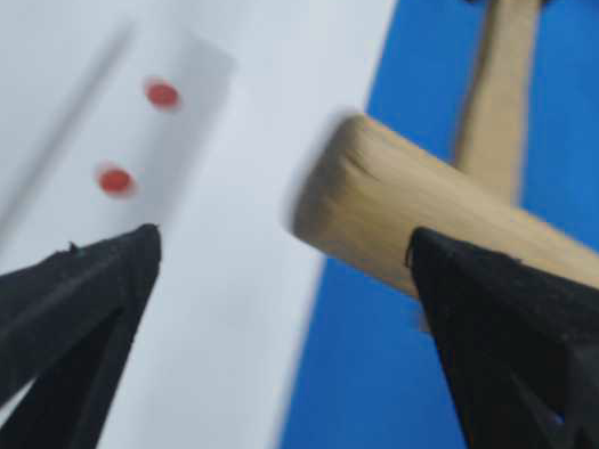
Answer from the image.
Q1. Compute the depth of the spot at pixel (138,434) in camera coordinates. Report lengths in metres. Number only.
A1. 0.306

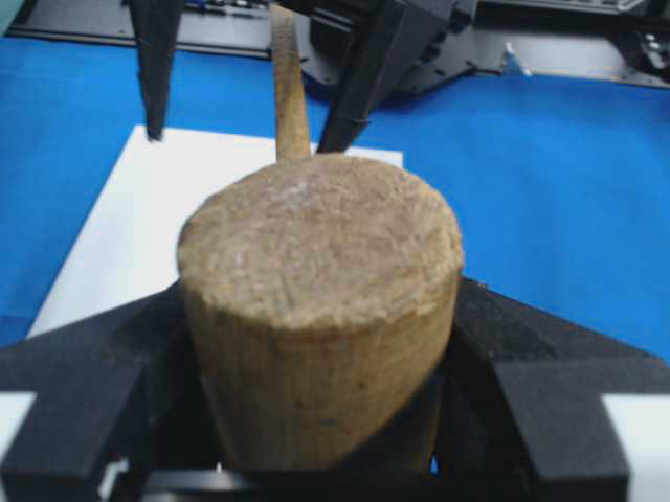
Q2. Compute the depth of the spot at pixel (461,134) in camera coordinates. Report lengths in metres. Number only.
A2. 0.579

